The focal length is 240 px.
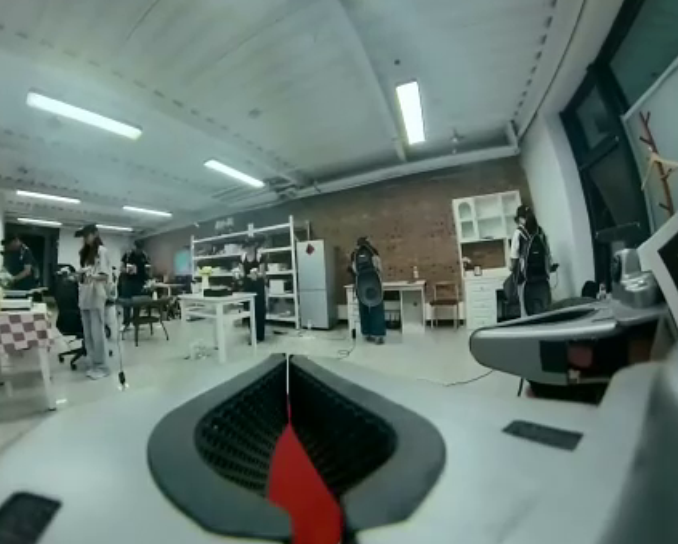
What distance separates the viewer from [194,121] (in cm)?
210.5

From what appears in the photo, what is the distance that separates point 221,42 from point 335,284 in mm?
3983

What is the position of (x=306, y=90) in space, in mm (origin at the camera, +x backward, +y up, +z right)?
(-2147, 1941, -269)

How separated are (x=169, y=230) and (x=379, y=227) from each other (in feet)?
16.159

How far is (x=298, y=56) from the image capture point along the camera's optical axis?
1.653 metres

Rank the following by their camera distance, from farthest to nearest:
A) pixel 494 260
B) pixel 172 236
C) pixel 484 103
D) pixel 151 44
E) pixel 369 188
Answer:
pixel 172 236, pixel 369 188, pixel 494 260, pixel 484 103, pixel 151 44

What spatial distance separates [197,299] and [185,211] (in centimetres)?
376.2

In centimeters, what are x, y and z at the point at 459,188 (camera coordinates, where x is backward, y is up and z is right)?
(-381.2, 132.1, 204.7)

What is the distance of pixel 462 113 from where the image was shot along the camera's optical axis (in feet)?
9.415

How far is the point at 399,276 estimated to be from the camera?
420.5cm

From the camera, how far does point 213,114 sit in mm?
2210

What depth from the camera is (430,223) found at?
4011 millimetres

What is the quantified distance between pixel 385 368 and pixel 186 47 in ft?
11.687

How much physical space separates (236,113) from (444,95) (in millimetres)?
2556

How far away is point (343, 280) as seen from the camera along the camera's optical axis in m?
4.549

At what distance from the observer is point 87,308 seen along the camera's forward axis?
1.597 metres

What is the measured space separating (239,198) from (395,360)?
13.314 feet

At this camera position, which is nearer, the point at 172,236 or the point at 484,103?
the point at 484,103

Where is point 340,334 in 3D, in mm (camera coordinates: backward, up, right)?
(-3846, -987, 39)

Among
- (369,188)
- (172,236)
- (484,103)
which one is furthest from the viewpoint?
(172,236)

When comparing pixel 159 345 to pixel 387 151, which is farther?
pixel 387 151

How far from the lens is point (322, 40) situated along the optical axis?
151.1 centimetres

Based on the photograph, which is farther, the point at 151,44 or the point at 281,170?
the point at 281,170
